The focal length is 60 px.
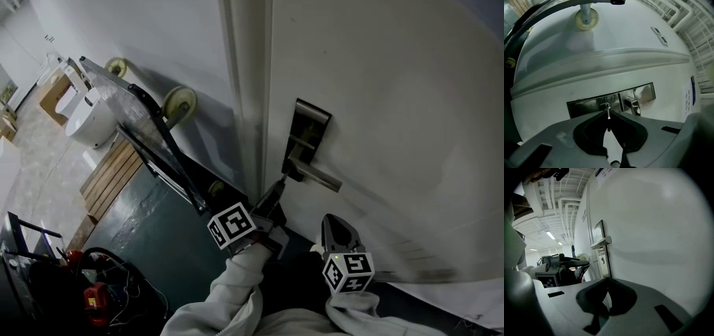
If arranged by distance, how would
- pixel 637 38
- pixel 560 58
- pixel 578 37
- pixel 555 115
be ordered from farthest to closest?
pixel 637 38
pixel 578 37
pixel 560 58
pixel 555 115

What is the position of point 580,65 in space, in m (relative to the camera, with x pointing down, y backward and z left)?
(-0.069, -0.200, 0.104)

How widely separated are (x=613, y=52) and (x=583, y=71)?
5.44 inches

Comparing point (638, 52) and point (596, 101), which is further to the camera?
point (638, 52)

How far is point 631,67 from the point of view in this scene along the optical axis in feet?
0.711

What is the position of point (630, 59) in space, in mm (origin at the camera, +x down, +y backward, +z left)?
(-99, -223, -90)

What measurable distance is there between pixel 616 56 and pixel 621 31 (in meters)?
0.206

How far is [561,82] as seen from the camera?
18.0 centimetres

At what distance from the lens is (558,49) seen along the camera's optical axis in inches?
8.59

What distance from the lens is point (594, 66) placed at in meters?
0.204

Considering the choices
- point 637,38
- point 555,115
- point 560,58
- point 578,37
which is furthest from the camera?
point 637,38

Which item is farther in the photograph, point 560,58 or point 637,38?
point 637,38

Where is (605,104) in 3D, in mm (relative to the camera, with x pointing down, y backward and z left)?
(61, -174, 9)

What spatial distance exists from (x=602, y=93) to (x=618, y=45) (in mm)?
225

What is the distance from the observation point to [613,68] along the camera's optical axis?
0.210 metres

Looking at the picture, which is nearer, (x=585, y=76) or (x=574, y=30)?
(x=585, y=76)

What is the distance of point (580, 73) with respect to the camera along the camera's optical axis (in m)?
0.195

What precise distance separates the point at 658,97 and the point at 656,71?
110mm

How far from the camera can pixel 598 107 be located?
172 mm

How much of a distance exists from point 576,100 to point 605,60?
17.4cm

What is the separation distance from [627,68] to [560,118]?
12.24 inches

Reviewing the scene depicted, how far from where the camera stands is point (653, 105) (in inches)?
7.95

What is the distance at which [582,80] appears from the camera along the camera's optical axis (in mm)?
188
